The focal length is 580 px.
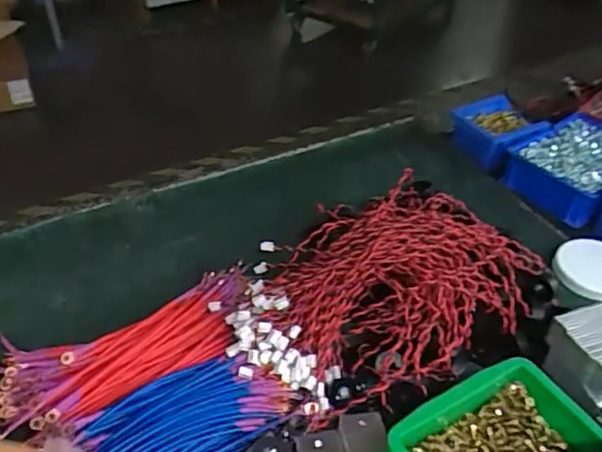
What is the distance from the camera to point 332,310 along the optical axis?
0.620 m

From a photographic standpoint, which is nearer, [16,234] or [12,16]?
[16,234]

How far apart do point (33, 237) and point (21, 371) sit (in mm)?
259

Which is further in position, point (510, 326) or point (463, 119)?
point (463, 119)

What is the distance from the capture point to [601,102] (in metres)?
1.124

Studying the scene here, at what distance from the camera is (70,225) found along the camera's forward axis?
0.815 metres

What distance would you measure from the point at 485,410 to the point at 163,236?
1.551 ft

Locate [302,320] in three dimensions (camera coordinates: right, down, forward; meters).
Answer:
(0.002, 0.103, 0.632)

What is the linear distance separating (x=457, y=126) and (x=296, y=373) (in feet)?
2.017

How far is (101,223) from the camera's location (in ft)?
2.698

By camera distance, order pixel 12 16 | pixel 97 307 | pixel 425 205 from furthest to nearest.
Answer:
pixel 12 16 → pixel 425 205 → pixel 97 307

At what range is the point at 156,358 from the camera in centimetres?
62.6

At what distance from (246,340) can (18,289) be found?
1.055 ft

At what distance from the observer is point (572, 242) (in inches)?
32.98

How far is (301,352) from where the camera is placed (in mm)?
612

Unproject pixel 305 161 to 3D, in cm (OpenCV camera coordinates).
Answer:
(0.8, -10.9, 97.9)

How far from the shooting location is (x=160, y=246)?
79.9cm

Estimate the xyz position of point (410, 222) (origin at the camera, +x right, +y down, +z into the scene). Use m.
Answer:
(0.127, -0.004, 0.681)

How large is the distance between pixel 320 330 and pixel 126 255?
0.318 metres

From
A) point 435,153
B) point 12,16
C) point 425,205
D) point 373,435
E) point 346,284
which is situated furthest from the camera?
point 12,16

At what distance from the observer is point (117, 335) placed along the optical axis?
63.6 centimetres

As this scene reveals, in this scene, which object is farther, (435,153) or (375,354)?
(435,153)

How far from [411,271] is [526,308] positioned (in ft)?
0.531
